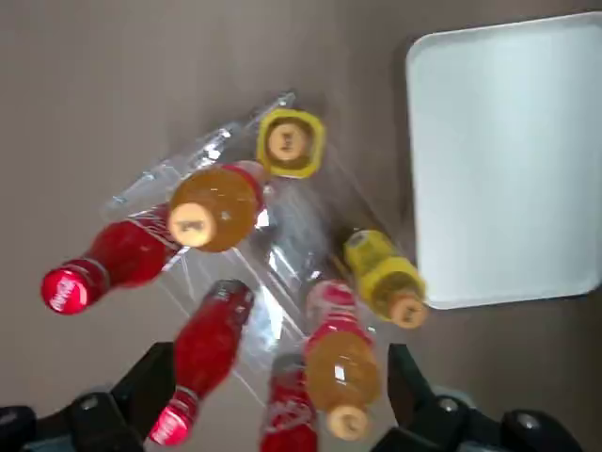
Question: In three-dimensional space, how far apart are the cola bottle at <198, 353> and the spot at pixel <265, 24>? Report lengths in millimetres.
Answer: 417 millimetres.

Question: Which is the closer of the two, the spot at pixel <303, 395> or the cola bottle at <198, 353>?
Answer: The cola bottle at <198, 353>.

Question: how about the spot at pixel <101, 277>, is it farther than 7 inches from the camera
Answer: Yep.

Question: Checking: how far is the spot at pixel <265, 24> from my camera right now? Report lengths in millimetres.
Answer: 475 millimetres.

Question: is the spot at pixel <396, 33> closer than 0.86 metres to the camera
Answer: Yep.

